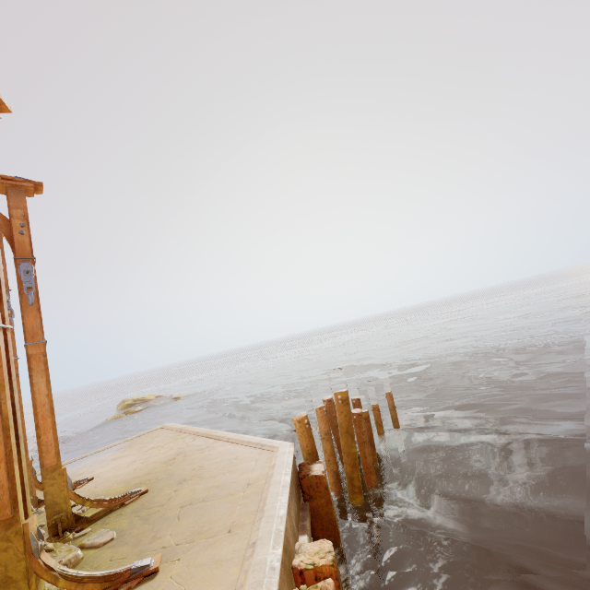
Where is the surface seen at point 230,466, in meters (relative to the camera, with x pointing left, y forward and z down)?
(1.03, 4.70, 2.74)

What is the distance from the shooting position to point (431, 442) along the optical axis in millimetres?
9109

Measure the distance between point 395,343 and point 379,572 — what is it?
33.6 m

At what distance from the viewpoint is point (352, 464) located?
18.4ft

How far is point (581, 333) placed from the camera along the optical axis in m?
18.5

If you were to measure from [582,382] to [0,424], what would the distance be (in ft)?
51.5

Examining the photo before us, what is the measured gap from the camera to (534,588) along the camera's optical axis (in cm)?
414

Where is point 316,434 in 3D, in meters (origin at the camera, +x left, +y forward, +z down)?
(-0.89, 12.11, 5.73)

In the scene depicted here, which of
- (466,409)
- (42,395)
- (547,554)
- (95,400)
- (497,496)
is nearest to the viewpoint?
(42,395)

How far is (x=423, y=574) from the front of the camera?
15.6 feet

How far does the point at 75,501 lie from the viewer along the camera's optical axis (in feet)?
13.0

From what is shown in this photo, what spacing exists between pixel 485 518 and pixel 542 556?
1.06m

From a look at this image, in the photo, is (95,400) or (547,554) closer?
(547,554)

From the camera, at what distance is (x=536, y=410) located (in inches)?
374

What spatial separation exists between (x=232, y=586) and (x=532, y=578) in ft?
15.6

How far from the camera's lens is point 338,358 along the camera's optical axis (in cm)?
3588

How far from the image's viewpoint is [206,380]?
49.5 m

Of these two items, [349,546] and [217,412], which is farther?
[217,412]

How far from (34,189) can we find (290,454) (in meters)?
5.64

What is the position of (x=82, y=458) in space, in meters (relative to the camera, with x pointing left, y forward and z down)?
(5.39, 7.49, 4.15)

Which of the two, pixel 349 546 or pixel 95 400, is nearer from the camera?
pixel 349 546

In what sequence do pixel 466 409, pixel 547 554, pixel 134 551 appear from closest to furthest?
1. pixel 134 551
2. pixel 547 554
3. pixel 466 409

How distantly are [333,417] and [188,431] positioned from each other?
3.69 meters
